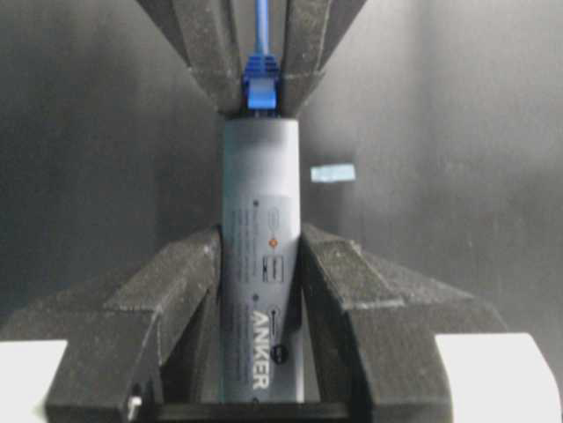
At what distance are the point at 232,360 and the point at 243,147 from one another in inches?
2.10

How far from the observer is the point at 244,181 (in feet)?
0.468

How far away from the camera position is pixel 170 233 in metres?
0.195

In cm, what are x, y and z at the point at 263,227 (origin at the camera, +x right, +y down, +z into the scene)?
(-0.2, 0.5, 13.9)

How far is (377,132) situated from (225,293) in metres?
0.095

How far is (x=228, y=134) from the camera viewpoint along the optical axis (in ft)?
0.492

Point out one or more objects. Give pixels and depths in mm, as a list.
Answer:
- hub (260, 263): 137 mm

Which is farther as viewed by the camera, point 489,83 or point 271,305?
point 489,83

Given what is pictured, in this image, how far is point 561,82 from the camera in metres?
0.209

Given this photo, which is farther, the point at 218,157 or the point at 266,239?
the point at 218,157

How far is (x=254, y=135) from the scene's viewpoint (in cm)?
14.5

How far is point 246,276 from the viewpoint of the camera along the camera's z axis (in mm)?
137

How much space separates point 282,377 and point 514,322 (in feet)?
0.359

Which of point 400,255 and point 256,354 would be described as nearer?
point 256,354

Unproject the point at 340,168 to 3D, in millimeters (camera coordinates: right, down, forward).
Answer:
(25, -14, 202)

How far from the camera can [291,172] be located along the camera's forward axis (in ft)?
0.482

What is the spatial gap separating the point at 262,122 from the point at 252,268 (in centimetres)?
3.8

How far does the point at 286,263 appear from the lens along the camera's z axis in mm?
139
